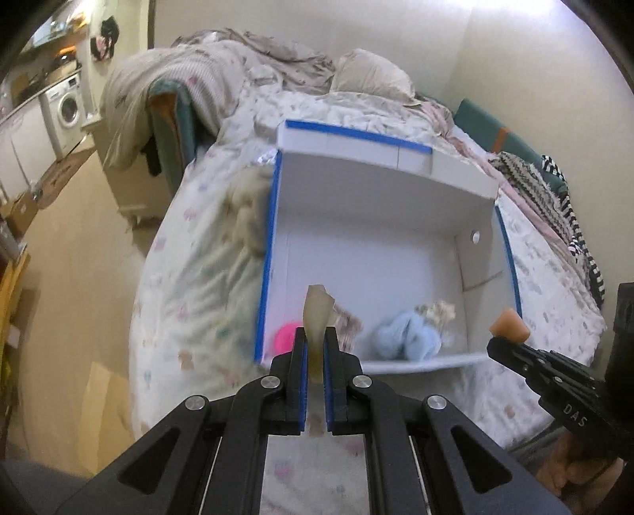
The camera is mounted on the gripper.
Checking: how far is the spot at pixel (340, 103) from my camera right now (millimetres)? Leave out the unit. 825
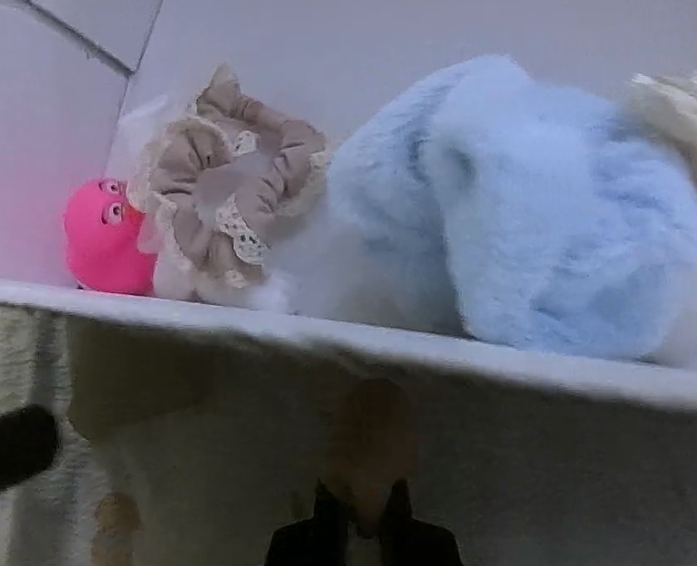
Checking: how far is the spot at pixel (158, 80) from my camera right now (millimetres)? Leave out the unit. 217
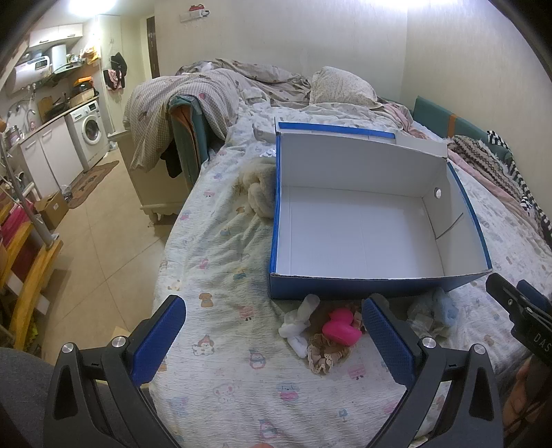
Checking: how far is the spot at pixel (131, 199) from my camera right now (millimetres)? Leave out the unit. 1261
